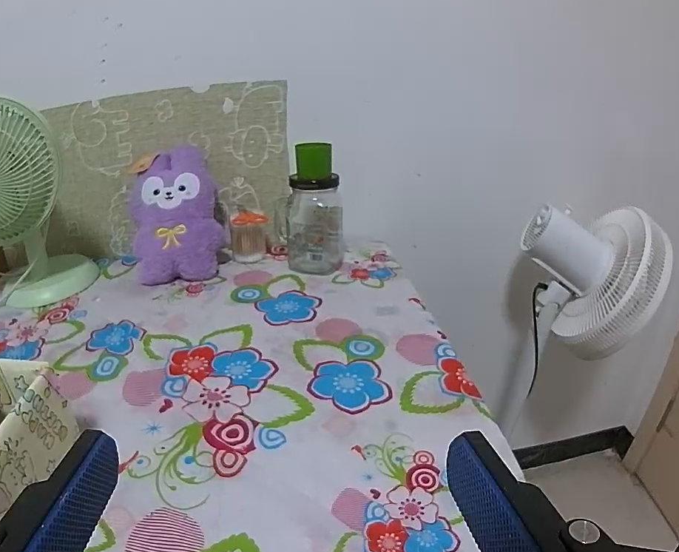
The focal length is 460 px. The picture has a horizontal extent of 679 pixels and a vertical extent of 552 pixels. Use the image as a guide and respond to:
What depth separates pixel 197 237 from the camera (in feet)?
2.087

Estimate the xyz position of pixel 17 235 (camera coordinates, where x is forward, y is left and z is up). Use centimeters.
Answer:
(51.8, 44.3, 6.6)

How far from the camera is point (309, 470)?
0.329m

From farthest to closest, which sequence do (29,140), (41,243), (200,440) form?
(41,243) > (29,140) > (200,440)

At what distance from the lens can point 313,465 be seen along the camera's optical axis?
336 millimetres

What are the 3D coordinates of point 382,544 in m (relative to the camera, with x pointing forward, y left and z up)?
(0.268, -0.033, -0.179)

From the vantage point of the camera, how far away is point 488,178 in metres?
0.805

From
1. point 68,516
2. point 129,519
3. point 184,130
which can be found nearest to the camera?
point 68,516

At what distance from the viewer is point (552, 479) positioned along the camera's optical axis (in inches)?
45.46

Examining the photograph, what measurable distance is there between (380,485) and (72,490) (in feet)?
0.924

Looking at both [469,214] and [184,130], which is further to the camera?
[469,214]

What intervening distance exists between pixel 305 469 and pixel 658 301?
0.605m

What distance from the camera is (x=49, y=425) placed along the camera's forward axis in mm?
267

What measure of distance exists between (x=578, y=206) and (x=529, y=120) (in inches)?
8.44

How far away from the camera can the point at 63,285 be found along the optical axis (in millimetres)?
603

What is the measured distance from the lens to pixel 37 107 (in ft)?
2.033

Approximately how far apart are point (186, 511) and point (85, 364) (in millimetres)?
249

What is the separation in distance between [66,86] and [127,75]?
0.111 m

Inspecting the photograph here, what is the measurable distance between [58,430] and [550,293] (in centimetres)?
74.6

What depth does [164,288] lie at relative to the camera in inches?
24.61

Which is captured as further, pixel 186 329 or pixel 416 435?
pixel 186 329

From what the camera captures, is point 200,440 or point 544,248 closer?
point 200,440

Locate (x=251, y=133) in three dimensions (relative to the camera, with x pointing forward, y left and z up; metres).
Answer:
(0.715, 0.139, 0.236)
